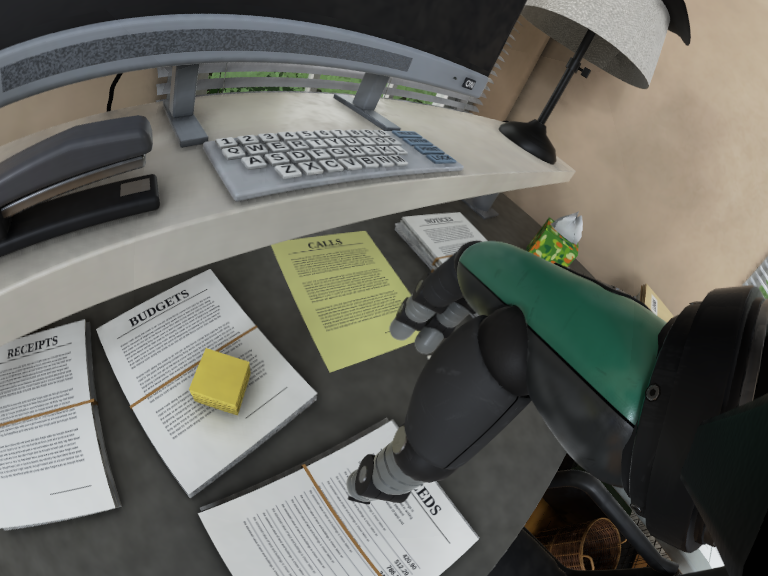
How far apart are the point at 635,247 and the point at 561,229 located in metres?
0.424

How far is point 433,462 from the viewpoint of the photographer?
0.343 ft

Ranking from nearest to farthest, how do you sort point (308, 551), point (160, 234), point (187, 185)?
point (160, 234), point (187, 185), point (308, 551)

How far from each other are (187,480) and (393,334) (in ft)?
0.967

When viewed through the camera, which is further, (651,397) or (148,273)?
(148,273)

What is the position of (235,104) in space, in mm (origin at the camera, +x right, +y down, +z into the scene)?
(-185, -229, 322)

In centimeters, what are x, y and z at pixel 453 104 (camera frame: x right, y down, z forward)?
(19.9, -52.4, 79.3)

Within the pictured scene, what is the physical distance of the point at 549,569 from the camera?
45.1cm

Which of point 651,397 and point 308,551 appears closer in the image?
point 651,397

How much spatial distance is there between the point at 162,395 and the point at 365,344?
311 millimetres

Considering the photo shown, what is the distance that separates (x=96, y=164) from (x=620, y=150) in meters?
1.272

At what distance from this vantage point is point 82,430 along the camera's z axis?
236 millimetres

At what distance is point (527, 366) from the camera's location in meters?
0.082

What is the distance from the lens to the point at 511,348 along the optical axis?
0.087 metres

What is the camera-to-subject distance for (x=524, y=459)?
44.0cm

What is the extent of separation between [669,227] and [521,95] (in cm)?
73.8

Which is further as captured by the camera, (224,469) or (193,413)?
(193,413)

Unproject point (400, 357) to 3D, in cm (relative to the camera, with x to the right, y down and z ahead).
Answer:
(2.6, 11.2, 50.3)

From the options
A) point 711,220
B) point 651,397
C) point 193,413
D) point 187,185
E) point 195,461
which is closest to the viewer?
point 651,397

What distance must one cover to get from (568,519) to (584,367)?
156.8cm

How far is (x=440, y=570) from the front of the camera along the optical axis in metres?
0.276

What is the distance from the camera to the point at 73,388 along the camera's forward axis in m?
0.259

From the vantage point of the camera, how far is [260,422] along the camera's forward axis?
35.0 cm
